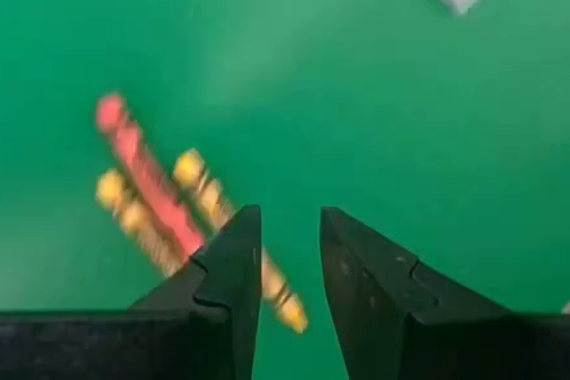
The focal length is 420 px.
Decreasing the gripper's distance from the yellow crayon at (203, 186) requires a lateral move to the left.
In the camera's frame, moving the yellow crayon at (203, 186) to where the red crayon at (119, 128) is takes 3.0 cm to the left, 2.2 cm up and 1.1 cm back.
